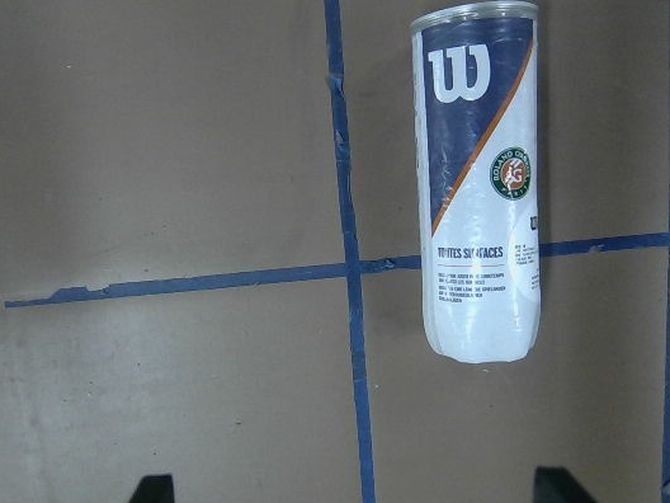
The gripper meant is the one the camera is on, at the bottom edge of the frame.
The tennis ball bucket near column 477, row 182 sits 23.6 centimetres from the gripper's fingertips.
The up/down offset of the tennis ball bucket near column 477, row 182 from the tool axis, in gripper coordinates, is 9.4 centimetres up.
